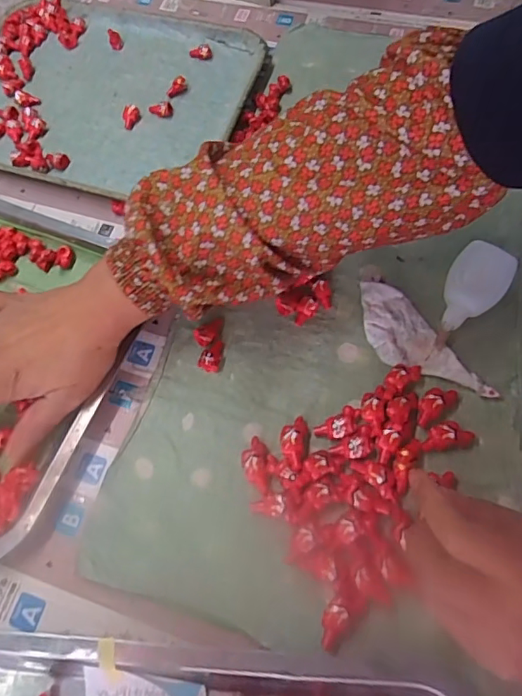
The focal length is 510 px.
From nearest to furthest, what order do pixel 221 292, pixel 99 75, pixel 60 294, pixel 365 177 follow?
pixel 365 177 → pixel 221 292 → pixel 60 294 → pixel 99 75

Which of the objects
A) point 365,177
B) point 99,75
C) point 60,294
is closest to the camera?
point 365,177

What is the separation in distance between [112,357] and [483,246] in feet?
1.029

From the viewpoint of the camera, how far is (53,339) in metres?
0.373

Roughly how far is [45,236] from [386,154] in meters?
0.325

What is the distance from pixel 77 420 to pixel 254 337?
0.152 metres

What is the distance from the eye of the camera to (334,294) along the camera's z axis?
0.438m

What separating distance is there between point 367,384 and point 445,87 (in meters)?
0.229

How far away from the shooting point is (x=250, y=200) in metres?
0.319

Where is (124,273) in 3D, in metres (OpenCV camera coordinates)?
(-0.097, -0.054, 0.354)

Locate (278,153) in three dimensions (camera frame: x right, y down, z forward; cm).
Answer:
(1.2, -12.6, 31.3)

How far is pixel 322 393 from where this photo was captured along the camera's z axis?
41.3 cm

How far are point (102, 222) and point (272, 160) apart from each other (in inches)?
9.20

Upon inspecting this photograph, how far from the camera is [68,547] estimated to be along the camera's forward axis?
1.277 ft

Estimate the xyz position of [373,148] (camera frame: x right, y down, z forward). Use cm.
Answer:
(6.9, -12.2, 29.4)

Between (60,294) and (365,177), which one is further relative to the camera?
(60,294)

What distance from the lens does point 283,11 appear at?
22.02 inches

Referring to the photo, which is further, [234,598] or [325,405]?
[325,405]

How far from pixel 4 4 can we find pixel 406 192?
2.092 feet

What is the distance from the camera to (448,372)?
15.96 inches

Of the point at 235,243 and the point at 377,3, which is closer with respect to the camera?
the point at 235,243

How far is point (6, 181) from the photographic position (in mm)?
497

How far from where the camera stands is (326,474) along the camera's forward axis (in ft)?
1.251
